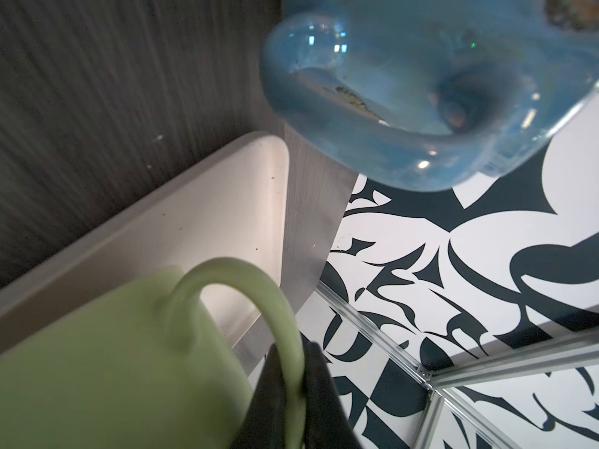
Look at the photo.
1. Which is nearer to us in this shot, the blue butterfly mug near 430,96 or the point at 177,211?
The blue butterfly mug near 430,96
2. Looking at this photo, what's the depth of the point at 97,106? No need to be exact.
Around 78 mm
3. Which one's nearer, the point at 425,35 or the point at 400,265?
The point at 425,35
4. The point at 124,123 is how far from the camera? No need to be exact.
Around 87 mm
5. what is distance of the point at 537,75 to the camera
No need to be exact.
Around 70 mm
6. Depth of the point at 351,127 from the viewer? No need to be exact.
Around 69 mm
